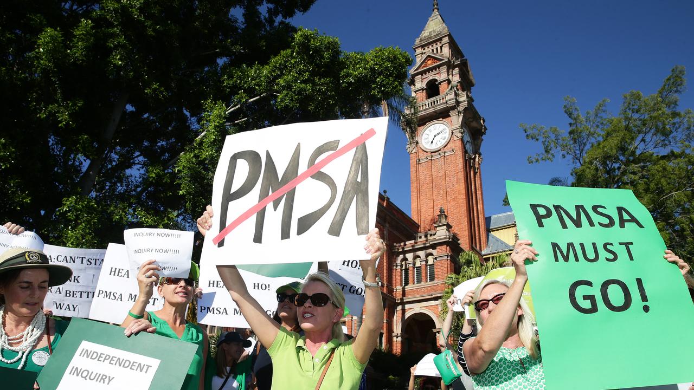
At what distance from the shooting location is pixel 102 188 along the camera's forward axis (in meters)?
9.72

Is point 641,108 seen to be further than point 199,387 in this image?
Yes

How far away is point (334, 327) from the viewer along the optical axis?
8.43 feet

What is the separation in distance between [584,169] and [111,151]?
16.9m

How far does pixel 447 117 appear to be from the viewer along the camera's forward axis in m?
35.2

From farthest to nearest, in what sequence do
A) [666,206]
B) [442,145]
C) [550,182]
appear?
[442,145] → [550,182] → [666,206]

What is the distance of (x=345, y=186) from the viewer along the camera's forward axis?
8.39ft

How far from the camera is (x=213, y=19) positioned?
10.0m

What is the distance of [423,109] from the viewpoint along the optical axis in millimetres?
35812

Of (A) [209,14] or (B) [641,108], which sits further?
(B) [641,108]

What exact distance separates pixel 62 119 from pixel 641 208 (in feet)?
27.3

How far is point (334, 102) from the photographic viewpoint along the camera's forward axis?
32.2 ft

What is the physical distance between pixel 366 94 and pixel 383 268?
19.5 meters

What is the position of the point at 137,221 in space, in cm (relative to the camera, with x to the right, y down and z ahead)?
(-389, 49, 853)

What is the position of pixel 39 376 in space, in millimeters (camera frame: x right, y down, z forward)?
(-1510, 892, 2246)

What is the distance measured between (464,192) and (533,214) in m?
31.8

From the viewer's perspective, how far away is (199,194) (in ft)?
28.3

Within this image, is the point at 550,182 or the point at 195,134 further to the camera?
the point at 550,182

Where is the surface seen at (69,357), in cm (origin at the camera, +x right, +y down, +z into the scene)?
(-140, 82, 230)

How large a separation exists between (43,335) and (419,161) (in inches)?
1365

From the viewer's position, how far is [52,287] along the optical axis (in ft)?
17.5

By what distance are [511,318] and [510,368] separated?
14.7 inches

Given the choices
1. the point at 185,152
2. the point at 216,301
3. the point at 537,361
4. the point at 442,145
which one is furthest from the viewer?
the point at 442,145
